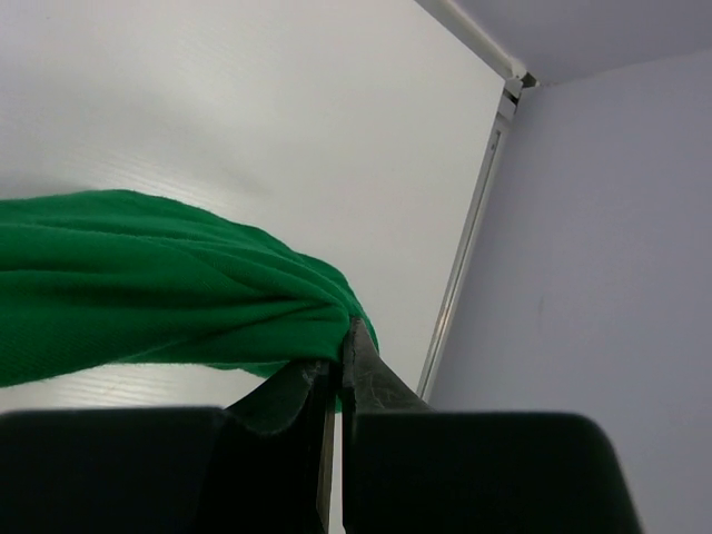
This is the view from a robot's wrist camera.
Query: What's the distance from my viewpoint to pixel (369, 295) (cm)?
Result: 41.1 centimeters
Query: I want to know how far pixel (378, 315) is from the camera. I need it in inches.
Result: 16.6 inches
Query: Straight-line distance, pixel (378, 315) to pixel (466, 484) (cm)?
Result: 39.1 centimeters
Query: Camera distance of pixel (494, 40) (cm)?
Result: 47.9 centimeters
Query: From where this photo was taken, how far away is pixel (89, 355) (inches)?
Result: 4.3 inches
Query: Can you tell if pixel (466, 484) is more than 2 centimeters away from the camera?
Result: yep
